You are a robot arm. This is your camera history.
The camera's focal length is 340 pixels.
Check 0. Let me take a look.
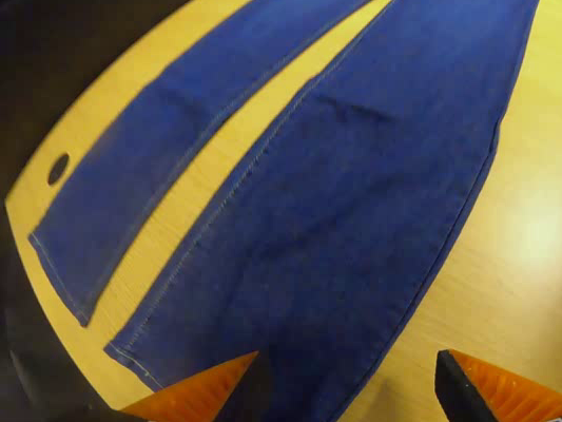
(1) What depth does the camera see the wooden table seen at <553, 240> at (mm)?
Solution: ~171 mm
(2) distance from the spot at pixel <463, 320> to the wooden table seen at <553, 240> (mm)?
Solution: ~89 mm
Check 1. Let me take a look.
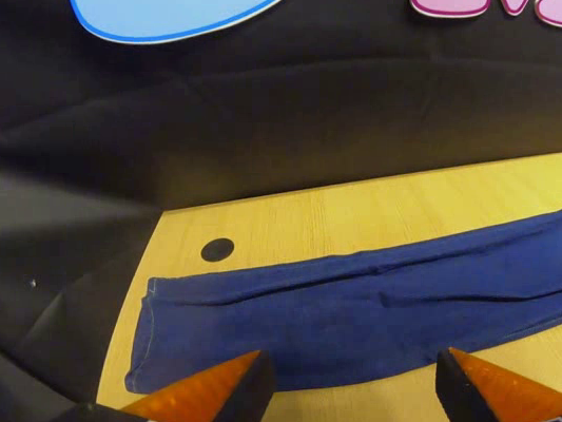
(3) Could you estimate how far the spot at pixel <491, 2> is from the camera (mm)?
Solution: ~284 mm
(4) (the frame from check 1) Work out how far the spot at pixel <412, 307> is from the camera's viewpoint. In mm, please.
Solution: ~337 mm
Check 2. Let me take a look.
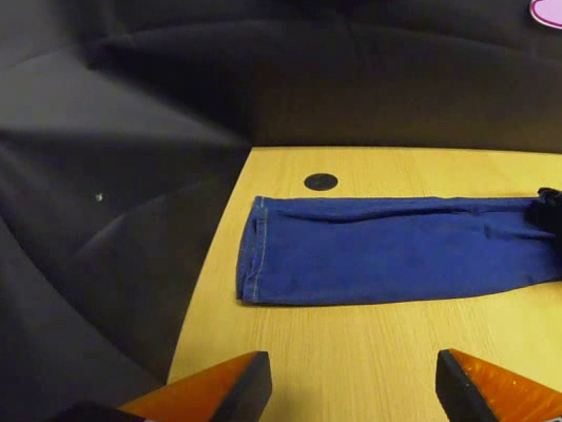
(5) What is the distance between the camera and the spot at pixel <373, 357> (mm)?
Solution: ~279 mm
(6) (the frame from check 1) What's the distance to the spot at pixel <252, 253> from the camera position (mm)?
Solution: ~463 mm
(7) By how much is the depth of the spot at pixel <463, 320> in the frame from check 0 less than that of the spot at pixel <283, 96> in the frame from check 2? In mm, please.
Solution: 309 mm
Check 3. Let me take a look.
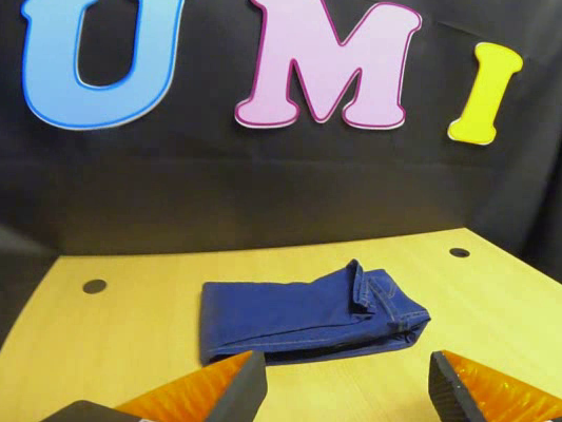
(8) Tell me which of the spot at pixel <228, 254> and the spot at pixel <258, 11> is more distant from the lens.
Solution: the spot at pixel <228, 254>
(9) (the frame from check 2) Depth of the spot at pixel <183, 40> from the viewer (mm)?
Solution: ~408 mm
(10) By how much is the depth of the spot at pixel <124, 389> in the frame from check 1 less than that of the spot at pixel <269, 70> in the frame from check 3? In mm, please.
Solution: 162 mm
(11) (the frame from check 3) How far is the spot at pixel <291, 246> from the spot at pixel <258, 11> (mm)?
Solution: ~500 mm
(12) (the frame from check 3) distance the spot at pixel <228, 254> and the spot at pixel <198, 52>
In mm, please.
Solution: ~421 mm
